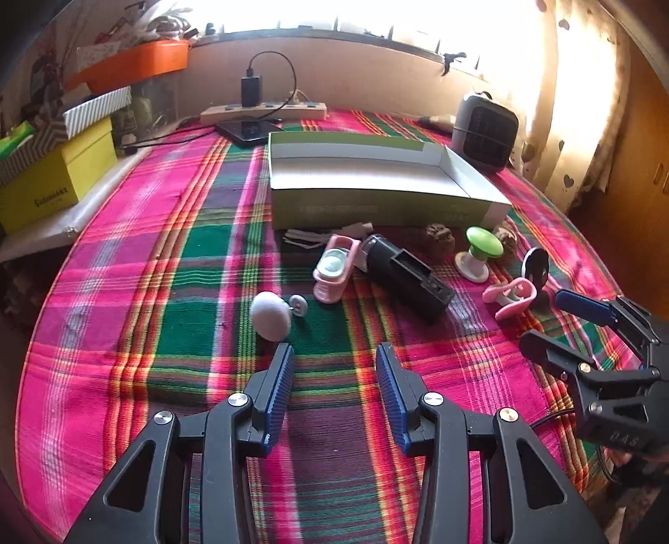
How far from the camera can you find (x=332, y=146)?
282 mm

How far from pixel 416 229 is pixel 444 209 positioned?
1.27 inches

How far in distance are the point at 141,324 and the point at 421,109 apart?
2.520 feet

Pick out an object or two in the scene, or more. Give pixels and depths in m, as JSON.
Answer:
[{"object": "open green box", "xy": [376, 205], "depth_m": 0.192}, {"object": "plaid cloth", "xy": [125, 260], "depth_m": 0.157}]

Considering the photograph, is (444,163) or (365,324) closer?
(365,324)

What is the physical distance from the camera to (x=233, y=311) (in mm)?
144

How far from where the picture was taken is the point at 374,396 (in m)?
0.120

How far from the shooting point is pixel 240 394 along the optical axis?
0.078 metres

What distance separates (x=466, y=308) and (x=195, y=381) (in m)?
0.176

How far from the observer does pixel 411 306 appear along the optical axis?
0.155 meters

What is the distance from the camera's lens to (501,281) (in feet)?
0.612

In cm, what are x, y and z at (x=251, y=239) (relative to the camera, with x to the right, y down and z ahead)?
(-6.2, -3.4, 18.3)

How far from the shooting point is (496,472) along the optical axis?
4.7 centimetres

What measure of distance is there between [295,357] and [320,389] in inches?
0.86

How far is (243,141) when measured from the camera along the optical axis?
0.981ft

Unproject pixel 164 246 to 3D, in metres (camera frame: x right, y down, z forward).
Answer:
(-0.134, -0.030, 0.171)

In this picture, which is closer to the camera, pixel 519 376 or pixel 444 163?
pixel 519 376

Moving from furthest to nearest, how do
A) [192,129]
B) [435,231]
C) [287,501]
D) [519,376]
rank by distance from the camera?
1. [192,129]
2. [435,231]
3. [519,376]
4. [287,501]
